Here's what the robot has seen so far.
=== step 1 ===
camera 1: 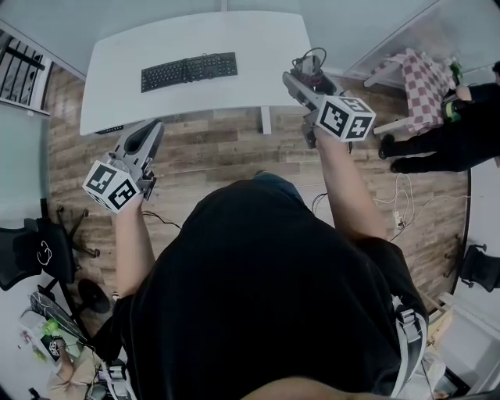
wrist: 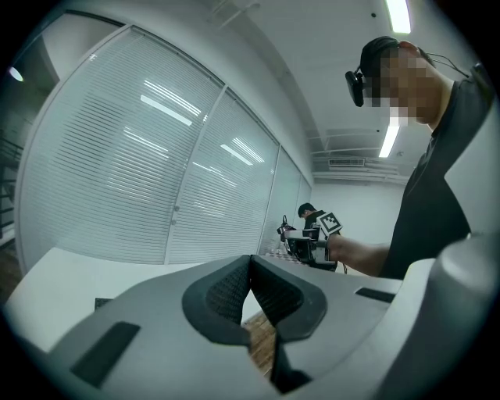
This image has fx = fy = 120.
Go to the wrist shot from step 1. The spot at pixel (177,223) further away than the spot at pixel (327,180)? No.
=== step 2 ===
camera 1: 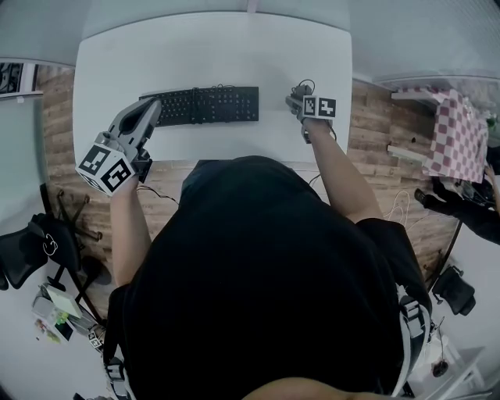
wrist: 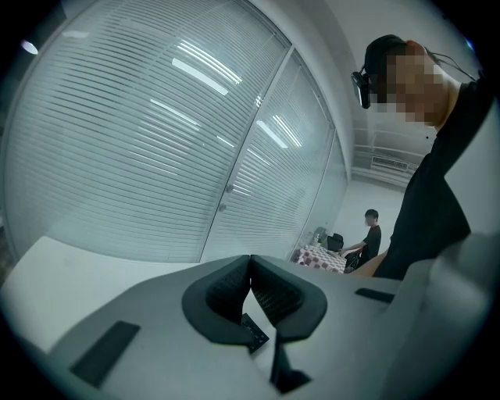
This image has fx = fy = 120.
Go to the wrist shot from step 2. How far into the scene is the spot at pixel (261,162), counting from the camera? Approximately 0.69 metres.
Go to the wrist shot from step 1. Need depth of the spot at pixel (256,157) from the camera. Approximately 1.46 metres.
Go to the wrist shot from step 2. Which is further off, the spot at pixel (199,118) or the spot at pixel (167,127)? The spot at pixel (199,118).
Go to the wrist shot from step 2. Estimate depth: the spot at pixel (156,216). Approximately 0.41 metres.
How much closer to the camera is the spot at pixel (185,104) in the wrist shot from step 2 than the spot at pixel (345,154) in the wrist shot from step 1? 2.51 metres.
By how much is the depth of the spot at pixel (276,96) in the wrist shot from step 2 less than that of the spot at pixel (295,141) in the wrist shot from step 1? 1.67 metres.
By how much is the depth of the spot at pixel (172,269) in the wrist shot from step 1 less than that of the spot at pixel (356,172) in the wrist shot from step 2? 1.95 metres.
